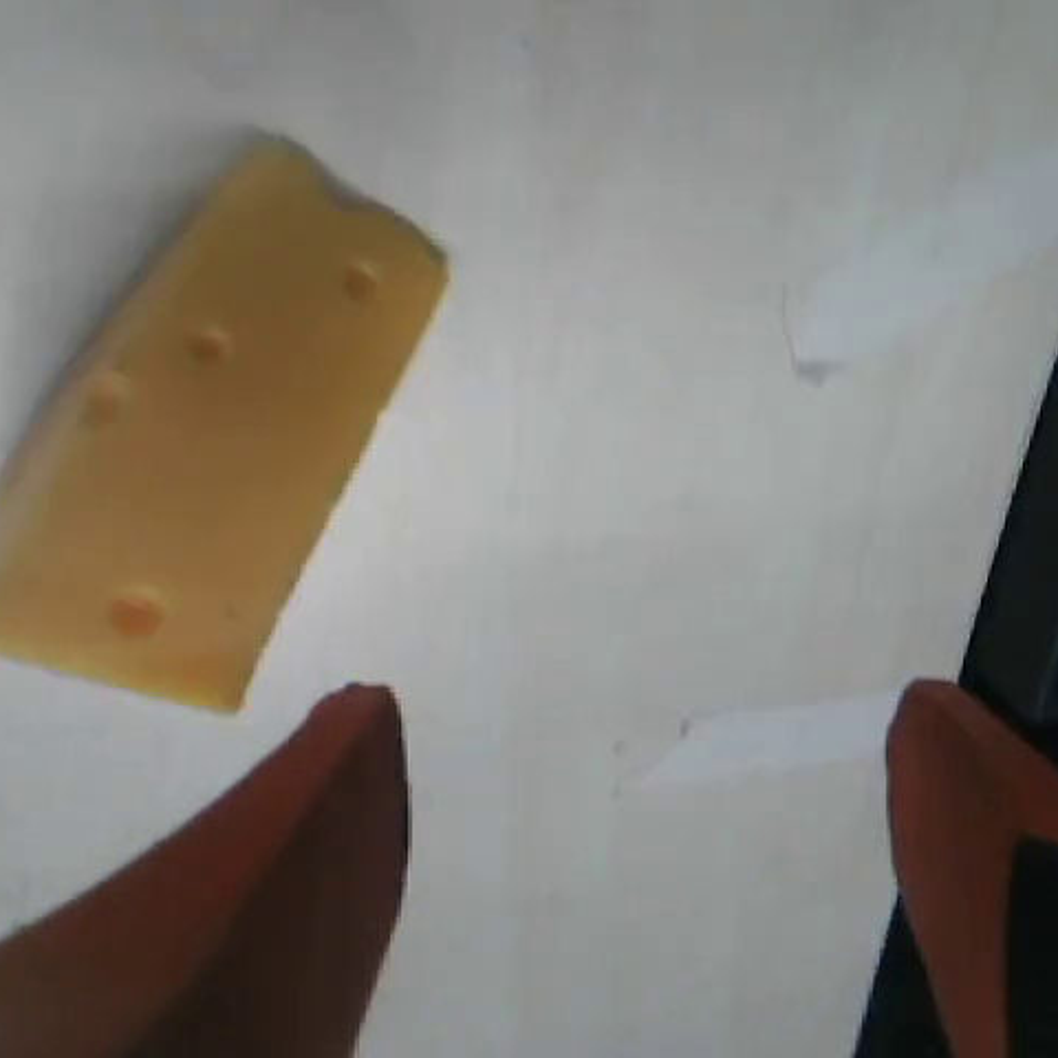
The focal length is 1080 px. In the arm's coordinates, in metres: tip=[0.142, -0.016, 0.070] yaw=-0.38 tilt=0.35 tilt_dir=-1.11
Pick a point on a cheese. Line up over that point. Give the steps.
Cheese: pixel (164, 501)
Going straight down, the gripper lands at: (526, 414)
Offset right in the image ~ -0.050 m
Offset up in the image ~ 0.017 m, after correcting for the viewing angle (in raw pixels, the point is below the landing spot)
Image right, in the arm's axes = (cos(yaw), sin(yaw)) = (cos(-0.38), sin(-0.38)) = (0.929, -0.371)
Image up, in the arm's axes = (-sin(yaw), cos(yaw)) = (0.371, 0.929)
Move = offset right * image right + offset up * image up = -0.050 * (0.929, -0.371) + 0.017 * (0.371, 0.929) = (-0.040, 0.034) m
New position = tip + move = (0.142, -0.016) + (-0.040, 0.034) = (0.102, 0.018) m
Distance to move = sqrt((-0.040)**2 + 0.034**2) = 0.052 m
Lined up before the move (within 0.02 m)? 0.052 >= 0.02, so no
